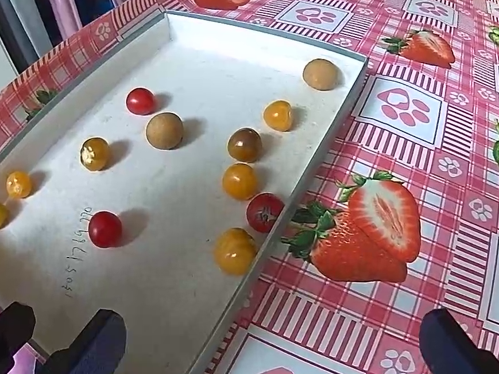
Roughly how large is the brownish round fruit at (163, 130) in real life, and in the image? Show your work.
Physical size ≈ 2.6 cm
Edges: (162, 149), (166, 111)
Apparent size = √((166 - 162)² + (149 - 111)²) = 38 px
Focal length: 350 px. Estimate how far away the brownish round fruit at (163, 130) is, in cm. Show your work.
Depth = focal length · physical size / apparent size = 350 · 2.6 / 38 = 23.9 cm
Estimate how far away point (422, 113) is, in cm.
26.8
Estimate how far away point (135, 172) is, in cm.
23.1
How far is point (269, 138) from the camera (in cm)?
24.8
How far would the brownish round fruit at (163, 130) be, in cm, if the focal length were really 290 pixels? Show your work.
Depth = focal length · physical size / apparent size = 290 · 2.6 / 38 = 19.8 cm
